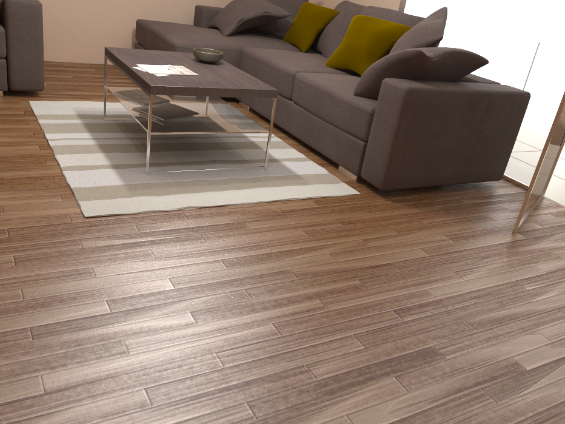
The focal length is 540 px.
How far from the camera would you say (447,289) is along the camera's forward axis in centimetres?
264

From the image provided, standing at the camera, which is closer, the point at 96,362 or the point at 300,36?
the point at 96,362

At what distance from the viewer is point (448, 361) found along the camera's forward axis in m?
2.13

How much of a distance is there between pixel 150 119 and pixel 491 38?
2.96 metres

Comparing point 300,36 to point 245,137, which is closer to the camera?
point 245,137

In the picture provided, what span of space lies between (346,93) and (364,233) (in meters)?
1.25

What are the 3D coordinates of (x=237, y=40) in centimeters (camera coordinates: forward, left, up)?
(526, 44, 168)

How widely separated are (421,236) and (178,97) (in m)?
2.12

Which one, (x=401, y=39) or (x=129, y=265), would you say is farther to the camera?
(x=401, y=39)

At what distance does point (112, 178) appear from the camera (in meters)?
3.21

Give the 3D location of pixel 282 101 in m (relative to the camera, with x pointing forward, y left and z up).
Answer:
(4.54, 0.00, 0.93)

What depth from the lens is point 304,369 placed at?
196 cm

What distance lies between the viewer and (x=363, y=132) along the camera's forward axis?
3.67 m

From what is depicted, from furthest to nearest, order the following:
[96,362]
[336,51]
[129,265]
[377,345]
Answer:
[336,51]
[129,265]
[377,345]
[96,362]

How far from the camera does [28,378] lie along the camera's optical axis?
172 centimetres

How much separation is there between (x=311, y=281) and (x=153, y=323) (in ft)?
2.57

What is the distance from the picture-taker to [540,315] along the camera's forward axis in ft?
8.41

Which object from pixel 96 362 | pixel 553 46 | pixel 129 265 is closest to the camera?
pixel 96 362

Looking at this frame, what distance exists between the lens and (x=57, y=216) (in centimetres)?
270

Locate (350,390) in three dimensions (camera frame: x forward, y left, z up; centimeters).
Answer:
(189, -24, -63)

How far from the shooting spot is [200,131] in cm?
342

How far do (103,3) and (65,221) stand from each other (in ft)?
12.7

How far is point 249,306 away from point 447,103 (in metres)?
2.06
